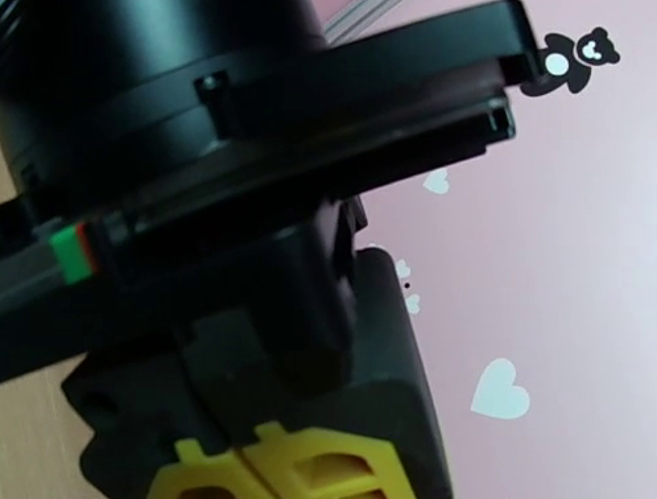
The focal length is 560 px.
- pixel column 269, row 45 z distance from camera: 6.8 cm.
- depth reading for pixel column 108, row 434: 7.2 cm.
- Euclidean distance pixel column 187, row 362 to pixel column 377, row 104: 3.6 cm.
- further back: pixel column 351, row 456 or pixel column 377, row 104: Pixel column 351, row 456.
- pixel column 433, row 177 depth estimate: 70.6 cm.
- depth reading for pixel column 77, row 160: 6.2 cm.
